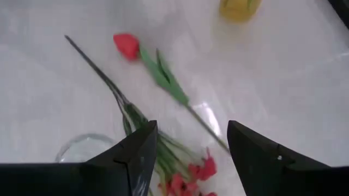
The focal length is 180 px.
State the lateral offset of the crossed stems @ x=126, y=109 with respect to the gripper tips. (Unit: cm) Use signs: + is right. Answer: -8.7
